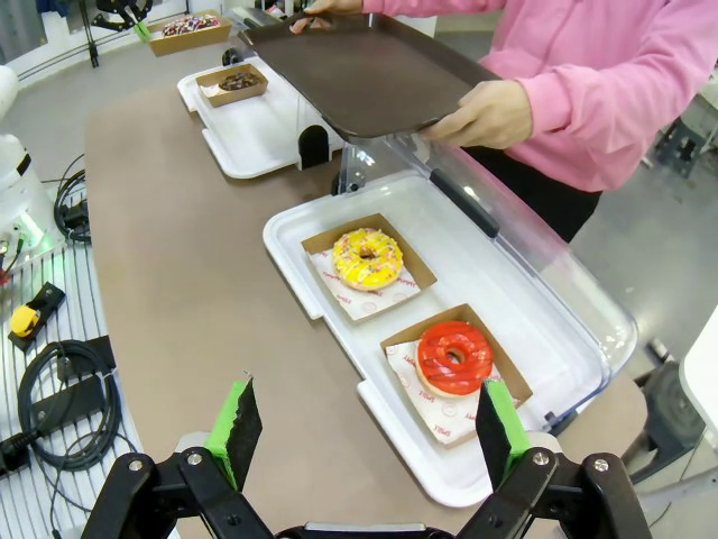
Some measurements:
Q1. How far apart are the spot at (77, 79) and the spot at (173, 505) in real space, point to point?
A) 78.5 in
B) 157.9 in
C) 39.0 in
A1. B

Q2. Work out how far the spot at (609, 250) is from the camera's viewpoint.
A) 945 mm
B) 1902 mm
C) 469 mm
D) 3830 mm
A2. B

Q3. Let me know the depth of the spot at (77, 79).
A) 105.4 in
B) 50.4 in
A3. A

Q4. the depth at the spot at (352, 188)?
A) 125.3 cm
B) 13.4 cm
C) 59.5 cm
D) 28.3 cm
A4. C

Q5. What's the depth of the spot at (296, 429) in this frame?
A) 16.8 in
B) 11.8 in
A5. A

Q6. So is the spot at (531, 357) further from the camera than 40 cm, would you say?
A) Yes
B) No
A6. A

